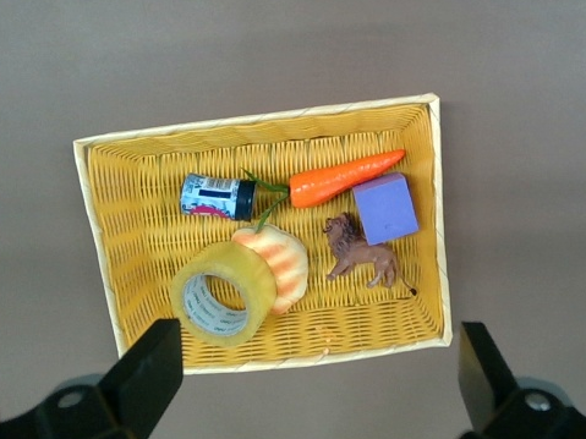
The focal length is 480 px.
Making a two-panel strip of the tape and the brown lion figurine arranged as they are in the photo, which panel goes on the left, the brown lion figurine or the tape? the tape
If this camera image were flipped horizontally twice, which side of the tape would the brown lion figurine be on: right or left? right
